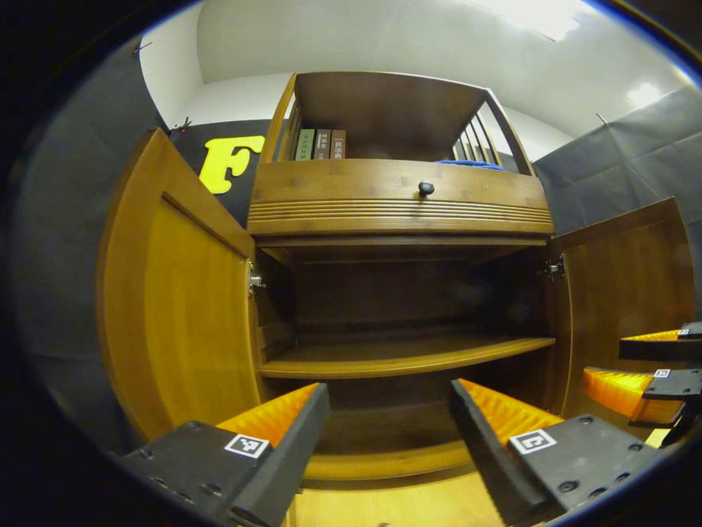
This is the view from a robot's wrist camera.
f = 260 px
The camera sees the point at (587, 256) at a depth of 29.0cm.
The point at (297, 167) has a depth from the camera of 40.4cm.
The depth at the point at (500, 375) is 55.6cm.
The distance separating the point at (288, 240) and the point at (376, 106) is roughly 61.2cm.
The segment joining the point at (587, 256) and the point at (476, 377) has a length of 59.2cm.
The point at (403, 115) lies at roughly 69.8cm from the camera.
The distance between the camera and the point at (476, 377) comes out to 68.1cm.
